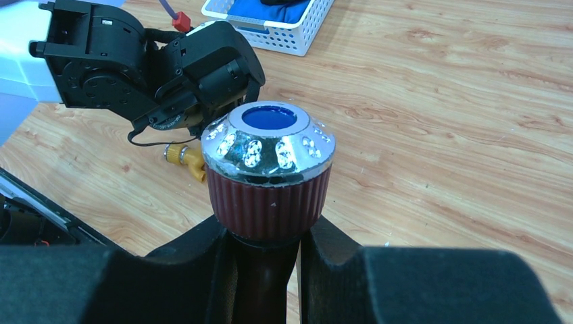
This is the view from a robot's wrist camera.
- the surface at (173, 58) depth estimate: 26 centimetres
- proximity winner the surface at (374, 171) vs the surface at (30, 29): the surface at (30, 29)
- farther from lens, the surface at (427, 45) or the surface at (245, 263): the surface at (427, 45)
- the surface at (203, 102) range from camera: 28 centimetres
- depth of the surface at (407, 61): 50 centimetres
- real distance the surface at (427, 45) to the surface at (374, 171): 26 centimetres
